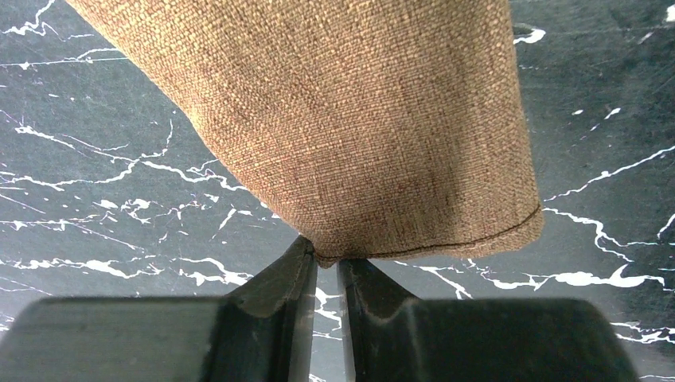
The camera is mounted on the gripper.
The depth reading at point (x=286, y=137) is nine centimetres.
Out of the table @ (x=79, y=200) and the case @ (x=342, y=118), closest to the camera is the case.
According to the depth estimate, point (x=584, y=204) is eleven centimetres from the camera.
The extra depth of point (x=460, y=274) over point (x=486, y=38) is seven centimetres.
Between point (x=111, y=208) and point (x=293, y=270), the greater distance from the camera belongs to point (x=111, y=208).
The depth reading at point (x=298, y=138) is nine centimetres.
